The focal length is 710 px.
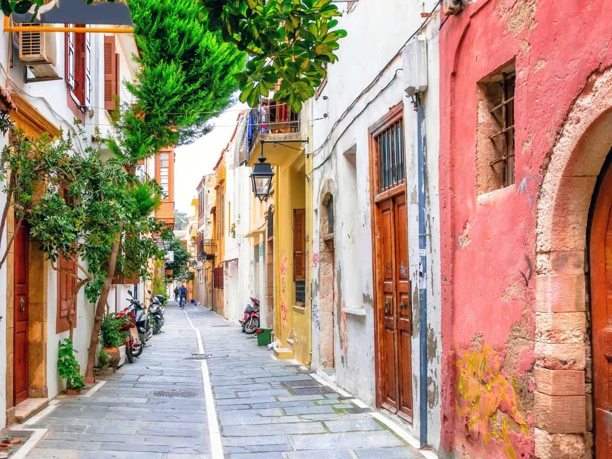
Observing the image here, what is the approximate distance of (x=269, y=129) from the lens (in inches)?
601

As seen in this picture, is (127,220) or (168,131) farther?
(168,131)

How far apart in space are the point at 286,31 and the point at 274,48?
0.11 meters

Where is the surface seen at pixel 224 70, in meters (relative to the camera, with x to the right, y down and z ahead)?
(-1.40, -2.71, 11.97)

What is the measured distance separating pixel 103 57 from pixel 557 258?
12597mm

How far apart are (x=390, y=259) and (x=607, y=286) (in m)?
4.05

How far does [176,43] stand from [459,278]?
22.7ft

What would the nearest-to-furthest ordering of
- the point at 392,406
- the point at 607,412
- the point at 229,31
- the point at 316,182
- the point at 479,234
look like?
the point at 229,31 < the point at 607,412 < the point at 479,234 < the point at 392,406 < the point at 316,182

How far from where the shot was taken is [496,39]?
5.47 metres

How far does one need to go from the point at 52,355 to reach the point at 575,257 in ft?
23.6

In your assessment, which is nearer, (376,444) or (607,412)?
(607,412)

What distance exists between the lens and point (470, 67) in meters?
5.98

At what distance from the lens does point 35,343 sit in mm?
8889

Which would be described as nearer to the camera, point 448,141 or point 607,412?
point 607,412

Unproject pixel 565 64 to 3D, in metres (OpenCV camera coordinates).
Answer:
(1.53, -0.99, 4.44)

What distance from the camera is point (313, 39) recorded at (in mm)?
3757

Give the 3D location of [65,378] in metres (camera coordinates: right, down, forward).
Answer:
(-3.43, 2.14, 9.77)

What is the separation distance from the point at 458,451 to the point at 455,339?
3.09 feet

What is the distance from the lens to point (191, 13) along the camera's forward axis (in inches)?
436

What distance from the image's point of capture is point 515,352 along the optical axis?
5.12m

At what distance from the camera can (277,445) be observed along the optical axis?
22.7ft

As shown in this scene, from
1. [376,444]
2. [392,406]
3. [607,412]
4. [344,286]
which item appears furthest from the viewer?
[344,286]

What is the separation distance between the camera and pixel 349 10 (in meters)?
10.5
